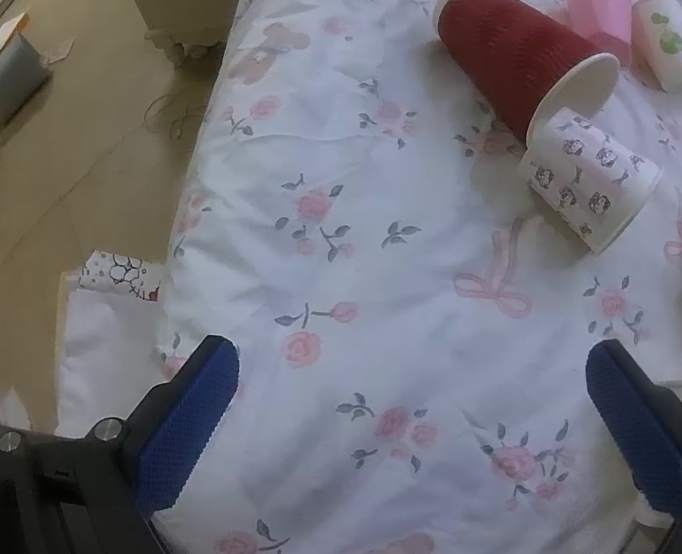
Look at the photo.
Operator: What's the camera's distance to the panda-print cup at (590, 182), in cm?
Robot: 18.7 cm
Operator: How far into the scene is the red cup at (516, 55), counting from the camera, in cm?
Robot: 20.7 cm
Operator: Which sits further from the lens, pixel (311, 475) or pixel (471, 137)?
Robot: pixel (471, 137)
